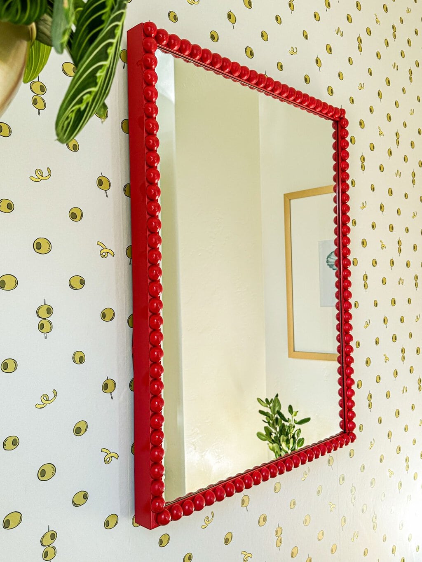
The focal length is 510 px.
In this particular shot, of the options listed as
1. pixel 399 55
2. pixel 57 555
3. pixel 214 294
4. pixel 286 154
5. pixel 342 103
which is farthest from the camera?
pixel 399 55

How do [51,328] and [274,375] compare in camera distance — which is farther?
[274,375]

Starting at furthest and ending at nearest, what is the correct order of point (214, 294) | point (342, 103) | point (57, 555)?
point (342, 103) > point (214, 294) > point (57, 555)

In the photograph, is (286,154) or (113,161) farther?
(286,154)

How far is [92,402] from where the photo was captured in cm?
76

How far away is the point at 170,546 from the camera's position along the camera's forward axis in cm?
85

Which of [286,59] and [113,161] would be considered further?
[286,59]

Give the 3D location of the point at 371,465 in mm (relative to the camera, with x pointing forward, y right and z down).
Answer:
(1378, 433, 499)

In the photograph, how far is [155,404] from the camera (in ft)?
2.57

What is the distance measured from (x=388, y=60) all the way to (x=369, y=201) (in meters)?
0.46

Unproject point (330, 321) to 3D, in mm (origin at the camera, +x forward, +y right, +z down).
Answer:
(1194, 279, 94)

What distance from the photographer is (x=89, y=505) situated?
0.74m

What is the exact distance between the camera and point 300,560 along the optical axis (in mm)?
1135

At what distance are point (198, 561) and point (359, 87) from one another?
3.96ft

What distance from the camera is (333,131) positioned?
122 cm

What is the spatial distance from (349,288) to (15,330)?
0.84 meters

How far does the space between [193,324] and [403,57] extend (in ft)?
4.09

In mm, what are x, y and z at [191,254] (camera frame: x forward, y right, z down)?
(868, -34, -45)

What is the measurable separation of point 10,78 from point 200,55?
2.15 feet

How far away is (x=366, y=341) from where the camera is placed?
53.5 inches

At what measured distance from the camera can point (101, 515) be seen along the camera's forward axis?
759 mm

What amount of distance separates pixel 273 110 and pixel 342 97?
0.36m

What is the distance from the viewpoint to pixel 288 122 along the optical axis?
1093 millimetres
